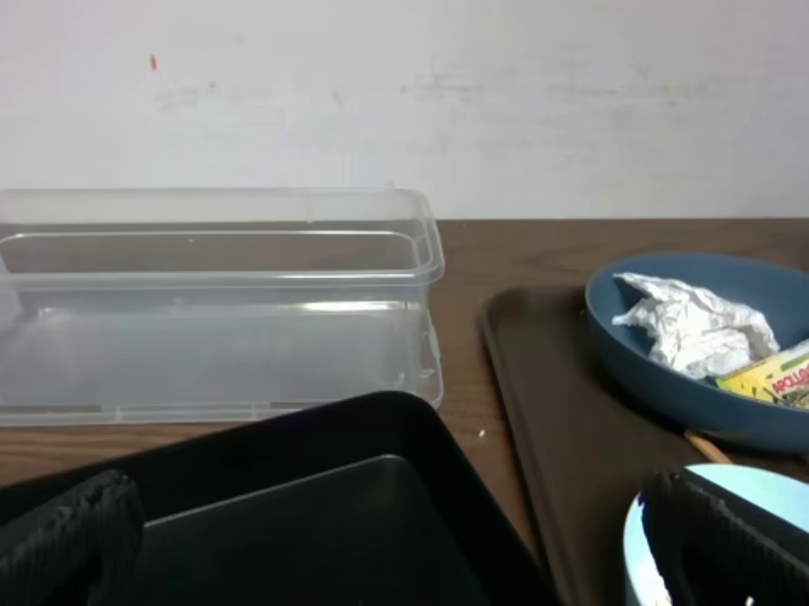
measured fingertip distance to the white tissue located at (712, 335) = 34.4 cm.
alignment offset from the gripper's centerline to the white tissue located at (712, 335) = 21.5 cm to the right, 10.6 cm down.
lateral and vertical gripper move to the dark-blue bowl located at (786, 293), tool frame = 29.4 cm to the right, 9.8 cm down.
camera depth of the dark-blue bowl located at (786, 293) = 40.1 cm.
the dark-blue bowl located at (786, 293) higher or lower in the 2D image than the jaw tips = Higher.
